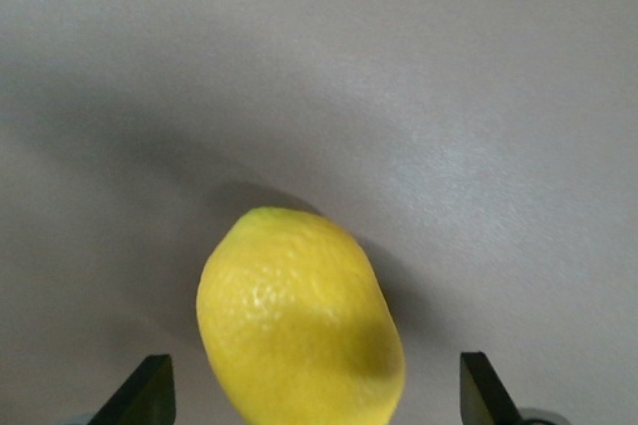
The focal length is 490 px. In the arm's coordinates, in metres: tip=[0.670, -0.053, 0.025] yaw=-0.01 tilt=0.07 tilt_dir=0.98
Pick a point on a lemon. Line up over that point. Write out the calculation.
Lemon: pixel (301, 338)
Going straight down, the gripper lands at: (318, 360)
Error right in the image ≈ -0.004 m
Error up in the image ≈ 0.015 m
Image right, in the arm's axes = (cos(yaw), sin(yaw)) = (cos(-0.01), sin(-0.01)) = (1.000, -0.010)
Image up, in the arm's axes = (-sin(yaw), cos(yaw)) = (0.010, 1.000)
Move = error right × image right + error up × image up = -0.004 × (1.000, -0.010) + 0.015 × (0.010, 1.000) = (-0.004, 0.015) m
New position = tip + move = (0.670, -0.053) + (-0.004, 0.015) = (0.666, -0.038) m
Distance to move = √((-0.004)² + 0.015²) = 0.016 m
Already lined up (within 0.02 m)? 0.016 < 0.02, so yes
